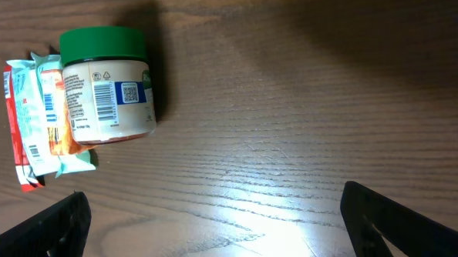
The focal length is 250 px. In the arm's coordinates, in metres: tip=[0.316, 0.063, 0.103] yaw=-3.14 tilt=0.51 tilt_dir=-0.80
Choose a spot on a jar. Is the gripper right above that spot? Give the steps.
Jar: at (106, 73)
Spot straight below the gripper: (261, 151)
Gap right in the picture ≈ -0.102 m
Gap up in the picture ≈ 0.060 m
Picture right, in the arm's axes = (cos(yaw), sin(yaw)) = (cos(-3.14), sin(-3.14)) = (-1.000, -0.002)
Picture up, in the arm's axes = (-sin(yaw), cos(yaw)) = (0.002, -1.000)
Move = gap right × picture right + gap up × picture up = -0.102 × (-1.000, -0.002) + 0.060 × (0.002, -1.000) = (0.102, -0.060) m
Target = tip + move = (0.316, 0.063) + (0.102, -0.060) = (0.418, 0.003) m
Distance to move = √(0.102² + (-0.060)²) = 0.118 m
Lined up (within 0.02 m)? 0.118 ≥ 0.02, so no
